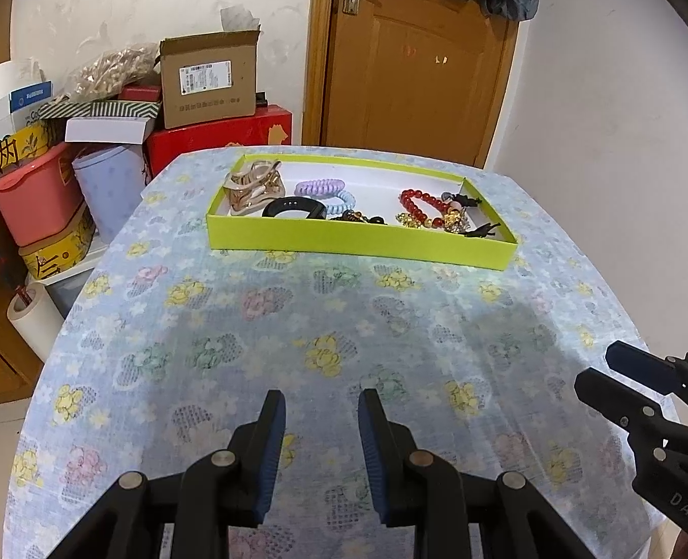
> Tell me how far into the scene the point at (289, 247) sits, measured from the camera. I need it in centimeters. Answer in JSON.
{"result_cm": 25.4}
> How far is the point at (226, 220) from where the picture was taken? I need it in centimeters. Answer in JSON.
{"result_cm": 23.3}
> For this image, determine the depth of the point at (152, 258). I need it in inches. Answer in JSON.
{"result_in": 9.3}
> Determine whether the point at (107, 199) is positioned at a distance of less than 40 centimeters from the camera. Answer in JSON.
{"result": false}
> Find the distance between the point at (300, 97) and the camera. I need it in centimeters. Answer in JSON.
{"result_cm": 89.7}
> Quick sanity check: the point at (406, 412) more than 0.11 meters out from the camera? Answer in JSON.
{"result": true}
